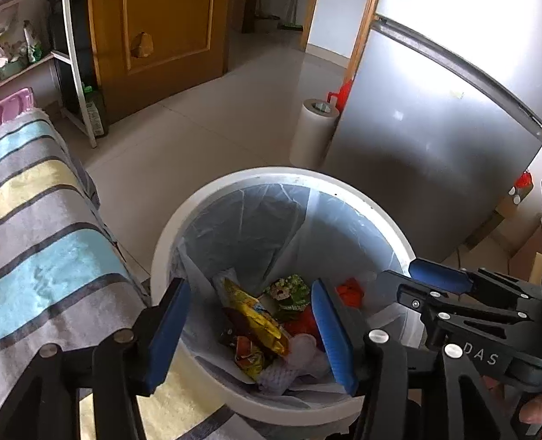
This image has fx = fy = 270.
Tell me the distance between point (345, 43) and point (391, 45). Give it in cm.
186.3 centimetres
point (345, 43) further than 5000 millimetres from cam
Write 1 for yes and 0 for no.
0
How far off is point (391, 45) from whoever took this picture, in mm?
451 millimetres
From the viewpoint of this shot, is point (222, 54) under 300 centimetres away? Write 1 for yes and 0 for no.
1
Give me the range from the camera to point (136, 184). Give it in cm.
83.3 centimetres
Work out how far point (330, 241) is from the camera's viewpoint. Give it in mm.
316 millimetres
